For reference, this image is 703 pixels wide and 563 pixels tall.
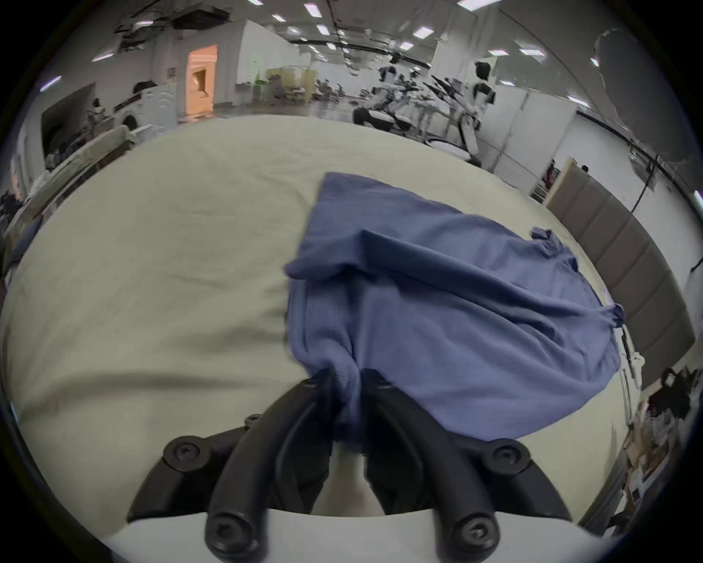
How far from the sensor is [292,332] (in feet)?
0.422

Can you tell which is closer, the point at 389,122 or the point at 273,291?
the point at 273,291

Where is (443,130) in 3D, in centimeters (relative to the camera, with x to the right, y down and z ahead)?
(205.2, -340.7, 356.8)

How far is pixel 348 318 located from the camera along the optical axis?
0.147 m

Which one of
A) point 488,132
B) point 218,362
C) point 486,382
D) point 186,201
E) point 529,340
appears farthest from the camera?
point 488,132

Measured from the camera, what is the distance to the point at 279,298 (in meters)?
0.140

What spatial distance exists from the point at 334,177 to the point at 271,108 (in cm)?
627.7

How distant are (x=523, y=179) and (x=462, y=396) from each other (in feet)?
10.576

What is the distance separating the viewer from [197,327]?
0.104 m

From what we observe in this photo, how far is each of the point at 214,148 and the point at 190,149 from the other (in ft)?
0.248

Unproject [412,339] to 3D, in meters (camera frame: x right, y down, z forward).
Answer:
(0.045, 0.042, 0.148)

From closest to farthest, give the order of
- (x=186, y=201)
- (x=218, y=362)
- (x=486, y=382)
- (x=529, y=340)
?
(x=218, y=362), (x=486, y=382), (x=529, y=340), (x=186, y=201)

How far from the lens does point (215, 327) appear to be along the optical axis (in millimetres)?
107

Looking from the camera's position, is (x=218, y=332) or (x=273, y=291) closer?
(x=218, y=332)

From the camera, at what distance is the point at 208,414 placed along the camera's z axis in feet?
0.254

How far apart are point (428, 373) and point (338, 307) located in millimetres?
81

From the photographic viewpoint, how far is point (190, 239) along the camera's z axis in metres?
0.148

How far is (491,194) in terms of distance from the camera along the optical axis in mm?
458

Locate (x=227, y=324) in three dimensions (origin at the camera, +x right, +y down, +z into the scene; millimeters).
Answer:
(-75, 25, 110)

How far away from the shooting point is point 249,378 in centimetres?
9.6

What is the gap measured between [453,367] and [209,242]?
223 millimetres

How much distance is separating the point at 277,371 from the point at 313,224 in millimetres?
129
